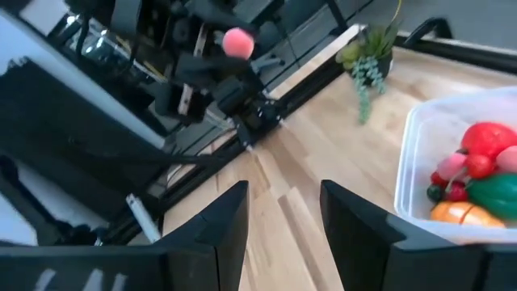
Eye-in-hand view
1. If you were moving the produce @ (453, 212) instead, would you move it left or right, as the camera sees it, to put it dead centre?
left
2. If we cropped this photo down to only its left half, would the green pepper @ (493, 191) still be in it?
no
3. From the viewpoint of someone looking out from the camera, is the pink fruit @ (451, 166) on their left or right?
right
4. If objects were handed over in order from the top of the image to the bottom, which of the pink fruit @ (451, 166) or the produce would be handed over first?
the pink fruit
